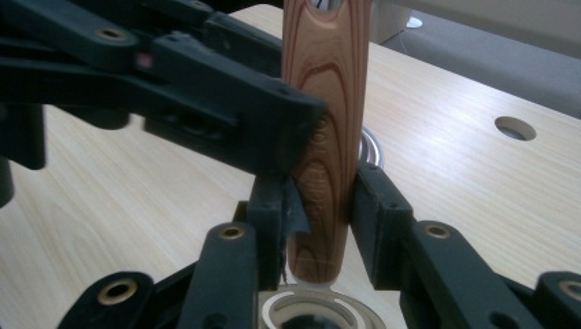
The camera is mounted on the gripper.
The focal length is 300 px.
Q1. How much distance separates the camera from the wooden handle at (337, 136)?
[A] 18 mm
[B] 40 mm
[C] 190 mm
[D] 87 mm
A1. D

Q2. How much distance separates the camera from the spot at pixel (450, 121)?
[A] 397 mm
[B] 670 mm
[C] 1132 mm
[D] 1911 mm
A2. A

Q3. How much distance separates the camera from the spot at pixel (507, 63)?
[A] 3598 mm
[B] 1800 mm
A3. B

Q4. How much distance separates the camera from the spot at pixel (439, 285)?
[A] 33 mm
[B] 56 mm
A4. B

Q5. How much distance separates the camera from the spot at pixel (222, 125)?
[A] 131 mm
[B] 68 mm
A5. B

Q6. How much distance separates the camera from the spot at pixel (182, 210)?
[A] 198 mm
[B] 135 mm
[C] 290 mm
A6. C

